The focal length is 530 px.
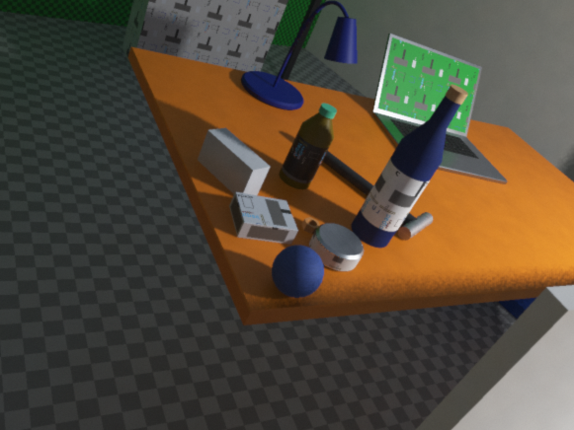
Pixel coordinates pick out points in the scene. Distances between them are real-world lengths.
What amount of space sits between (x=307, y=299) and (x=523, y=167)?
3.823 ft

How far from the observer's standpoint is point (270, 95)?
48.94 inches

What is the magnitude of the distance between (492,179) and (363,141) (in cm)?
40.0

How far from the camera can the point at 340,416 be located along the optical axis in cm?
166.5

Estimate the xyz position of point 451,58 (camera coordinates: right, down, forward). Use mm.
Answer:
(484, -459, 1539)

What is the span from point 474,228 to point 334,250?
0.483 metres

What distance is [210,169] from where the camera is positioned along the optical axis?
3.014 feet

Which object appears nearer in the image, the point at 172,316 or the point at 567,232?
the point at 567,232

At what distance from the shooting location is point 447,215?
1156 mm

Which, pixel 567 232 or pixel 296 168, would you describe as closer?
pixel 296 168

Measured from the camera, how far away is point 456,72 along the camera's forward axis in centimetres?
155.5

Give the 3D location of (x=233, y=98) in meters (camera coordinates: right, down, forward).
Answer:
(-0.119, -0.262, 1.194)

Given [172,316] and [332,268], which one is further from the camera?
[172,316]

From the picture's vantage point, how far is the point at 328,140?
0.940m

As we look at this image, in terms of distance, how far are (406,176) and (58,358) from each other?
1102 mm

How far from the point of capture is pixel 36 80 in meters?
2.495

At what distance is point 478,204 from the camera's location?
1272 mm
